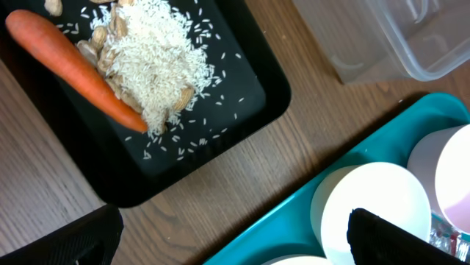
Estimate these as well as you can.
### Approach-axis distance from fingertips to the carrot, please. Measure in mm.
127

### gripper to the carrot: go left or go right?
left

### How much left-right adjustment before the fingers are lined up with the black tray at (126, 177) in mm? Count right as positive.
-103

### Tell me whether the carrot is above or below the gripper axis in the wrist view, and how far. Measure in mm. Positive means up.
+61

### Along the line the hand is pointing, how far ahead of the fingertips does the black tray lie in mm?
113

